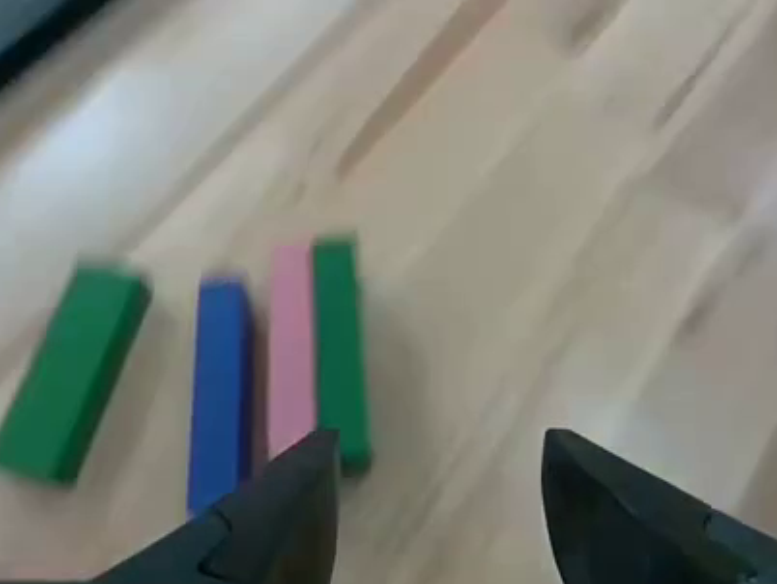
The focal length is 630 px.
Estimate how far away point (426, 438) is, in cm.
20.2
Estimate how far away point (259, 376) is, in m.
0.206
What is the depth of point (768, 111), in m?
0.250
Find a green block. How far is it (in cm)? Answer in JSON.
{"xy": [68, 372], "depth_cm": 19.5}
